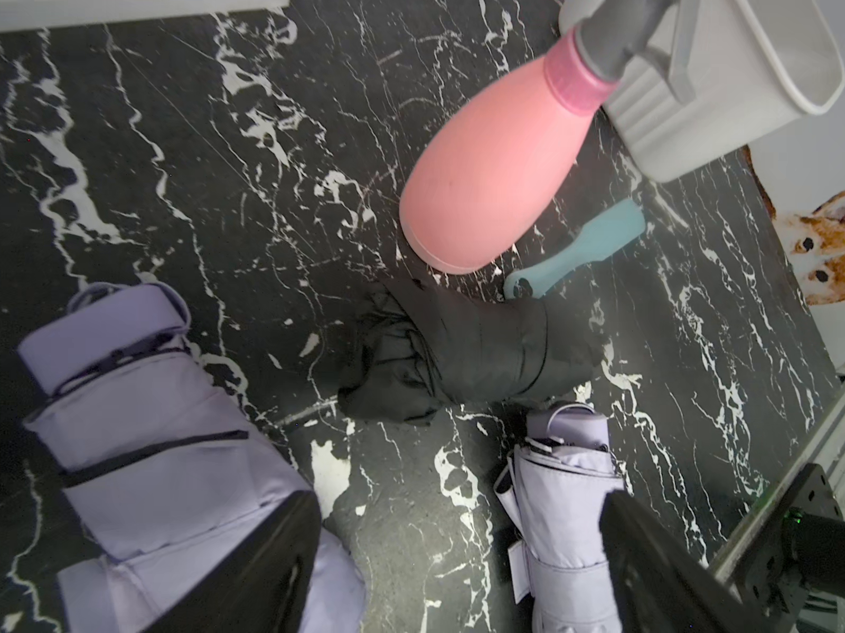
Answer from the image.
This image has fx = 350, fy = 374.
Relative to the jaws and in their own frame, the pink spray bottle at 493,164 is 0.6 inches to the right, 2.7 inches up and 4.9 inches forward.
Relative to the end effector, the teal brush at 581,247 falls on the right.
Depth-wise, along the approach, the loose black umbrella at 477,351 lies in front of the fingers by 4.0 inches.
Moving straight along its axis, the tool tip reaches the level of the teal brush at 581,247 after 9.2 inches.
To grasp the lilac umbrella at 147,439, the jaws have to slide left.
The fingertips would draw level with the lilac umbrella at 147,439 after a forward move of 1.6 inches.
